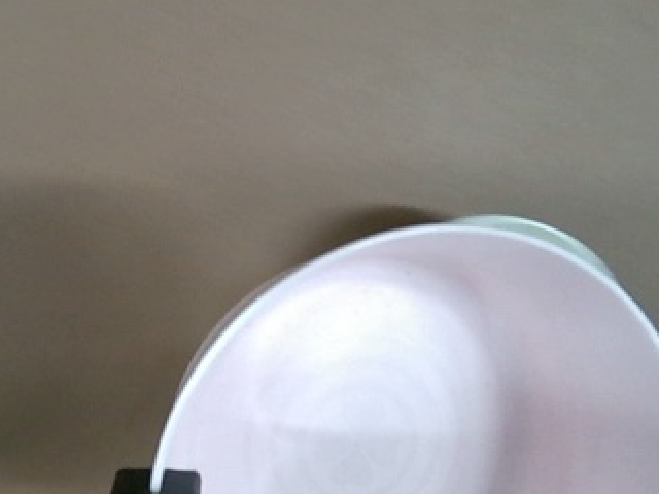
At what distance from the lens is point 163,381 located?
0.31 meters

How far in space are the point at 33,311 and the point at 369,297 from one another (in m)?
0.15

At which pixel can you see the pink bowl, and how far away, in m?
[447, 466], 0.206 m

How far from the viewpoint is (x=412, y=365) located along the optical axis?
0.20 m

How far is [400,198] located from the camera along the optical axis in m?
0.33

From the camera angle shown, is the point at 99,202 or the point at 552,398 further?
the point at 99,202

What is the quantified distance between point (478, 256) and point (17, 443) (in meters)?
0.20

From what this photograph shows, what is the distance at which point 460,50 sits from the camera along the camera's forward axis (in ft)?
1.07

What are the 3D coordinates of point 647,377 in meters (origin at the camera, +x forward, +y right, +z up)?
(0.179, 0.066, -0.028)

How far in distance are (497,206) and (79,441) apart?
193 millimetres

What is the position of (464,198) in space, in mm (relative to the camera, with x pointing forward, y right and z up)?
(335, 53, 20)

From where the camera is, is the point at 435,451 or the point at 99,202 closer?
the point at 435,451

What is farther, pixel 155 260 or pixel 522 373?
pixel 155 260

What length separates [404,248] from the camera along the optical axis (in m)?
0.18

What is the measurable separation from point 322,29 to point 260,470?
17.8 cm

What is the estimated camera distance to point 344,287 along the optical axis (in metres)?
0.20

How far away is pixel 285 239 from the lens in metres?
0.31

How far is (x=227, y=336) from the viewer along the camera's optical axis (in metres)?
0.16
